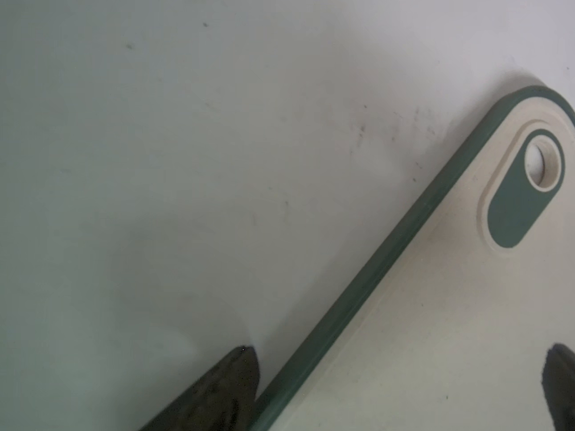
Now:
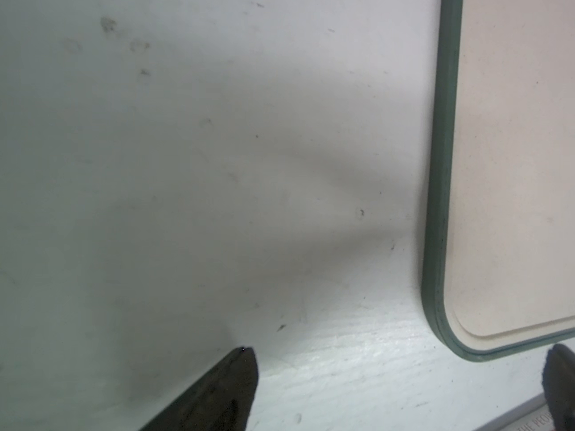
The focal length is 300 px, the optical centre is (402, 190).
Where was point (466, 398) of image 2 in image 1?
out of view
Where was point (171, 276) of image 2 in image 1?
out of view
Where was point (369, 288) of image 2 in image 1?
out of view
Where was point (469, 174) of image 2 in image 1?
out of view
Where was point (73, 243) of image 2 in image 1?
out of view
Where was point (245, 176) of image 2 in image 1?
out of view
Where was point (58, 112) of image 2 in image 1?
out of view
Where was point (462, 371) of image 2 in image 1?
out of view
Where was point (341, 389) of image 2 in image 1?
out of view
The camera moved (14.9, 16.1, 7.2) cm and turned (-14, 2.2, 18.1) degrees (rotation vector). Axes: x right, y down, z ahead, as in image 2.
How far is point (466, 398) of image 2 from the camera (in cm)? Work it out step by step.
In image 1: out of view, so can't triangulate
Depth ≈ 15.5 cm
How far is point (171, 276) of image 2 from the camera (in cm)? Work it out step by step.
In image 1: out of view, so can't triangulate
Depth ≈ 9.4 cm
